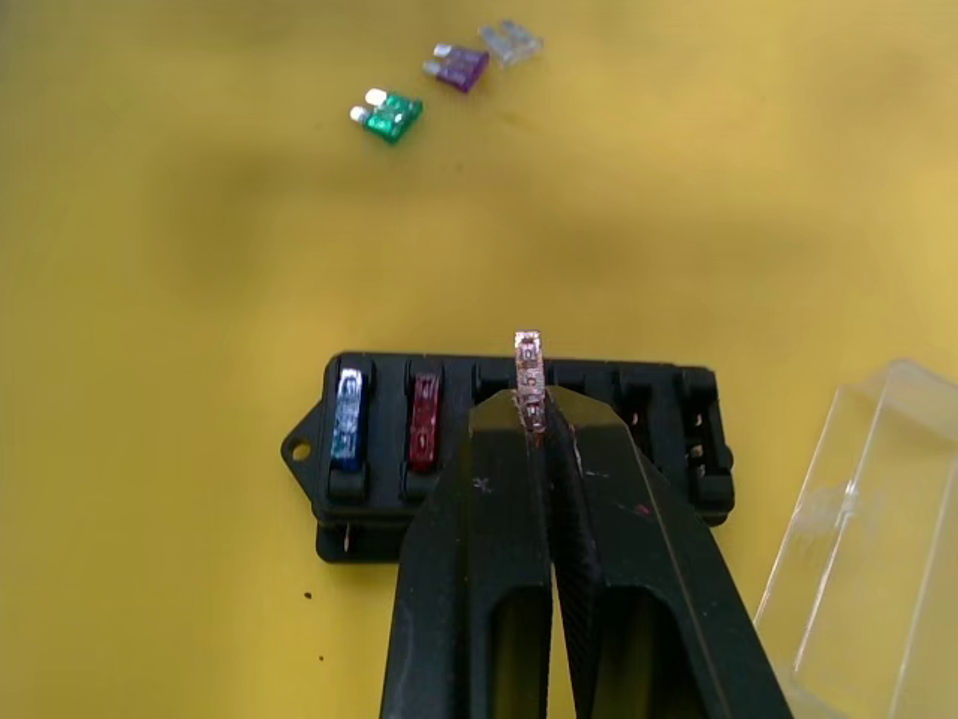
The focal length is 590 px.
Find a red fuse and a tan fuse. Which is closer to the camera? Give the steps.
Red fuse: pixel (422, 418), depth ≈ 13.0 cm
Tan fuse: pixel (524, 361), depth ≈ 10.2 cm
Depths: 10.2 < 13.0
Closer to the camera: tan fuse
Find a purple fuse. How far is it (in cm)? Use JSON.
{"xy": [460, 63], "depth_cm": 19.7}
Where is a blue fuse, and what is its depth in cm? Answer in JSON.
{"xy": [348, 412], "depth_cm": 12.7}
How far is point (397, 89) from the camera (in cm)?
19.4
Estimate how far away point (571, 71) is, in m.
0.205
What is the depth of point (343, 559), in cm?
13.2
